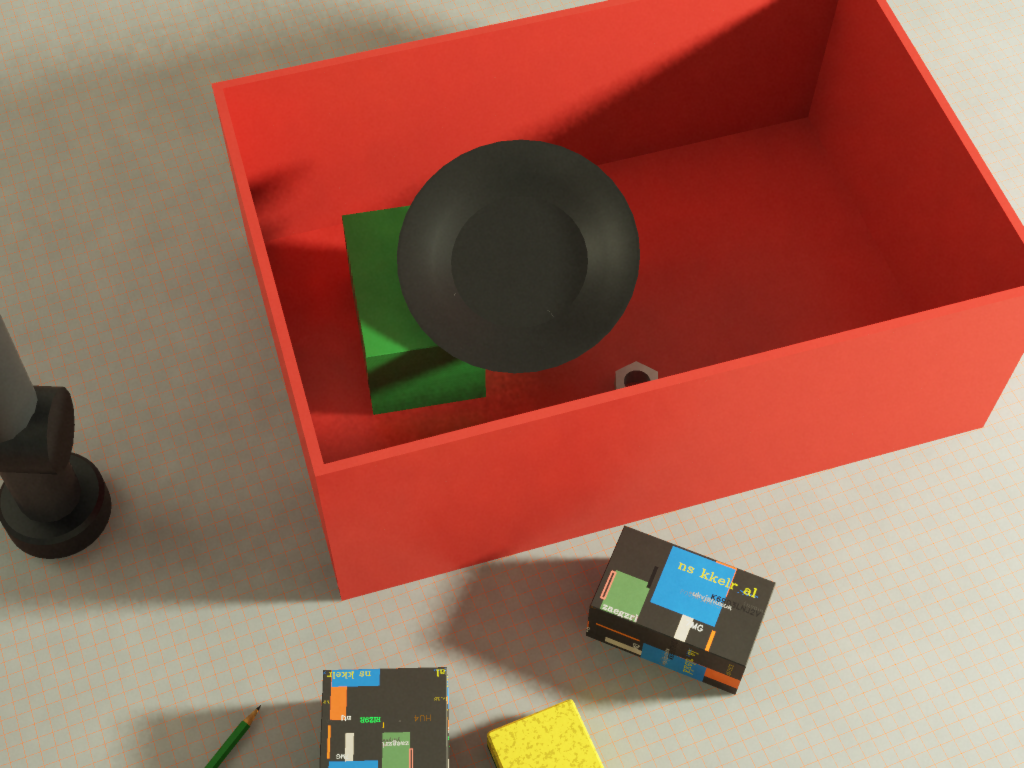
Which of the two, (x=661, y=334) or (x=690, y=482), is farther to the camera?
(x=661, y=334)

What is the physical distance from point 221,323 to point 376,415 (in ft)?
0.602

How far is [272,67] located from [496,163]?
1.300 feet

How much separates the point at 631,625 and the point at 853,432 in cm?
26.7

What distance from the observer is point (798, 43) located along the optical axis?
1.456 meters

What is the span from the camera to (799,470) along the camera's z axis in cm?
132.3

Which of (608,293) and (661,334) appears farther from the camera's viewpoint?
(661,334)

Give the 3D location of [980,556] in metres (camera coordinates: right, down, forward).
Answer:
(0.406, 0.149, 1.295)

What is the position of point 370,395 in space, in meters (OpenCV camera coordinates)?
(-0.128, 0.010, 1.348)

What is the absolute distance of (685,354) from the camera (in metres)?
1.400

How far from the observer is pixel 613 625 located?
121.2 cm

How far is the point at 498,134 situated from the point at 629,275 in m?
0.244

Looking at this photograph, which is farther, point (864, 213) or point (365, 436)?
point (864, 213)

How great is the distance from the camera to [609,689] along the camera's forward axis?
122.8cm

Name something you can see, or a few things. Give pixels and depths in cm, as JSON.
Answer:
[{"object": "box", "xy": [679, 609], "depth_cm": 119.9}]

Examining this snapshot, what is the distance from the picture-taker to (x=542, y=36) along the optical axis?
134.4 centimetres

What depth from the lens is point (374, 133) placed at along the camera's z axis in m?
1.384

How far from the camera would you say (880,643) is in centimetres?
125.2
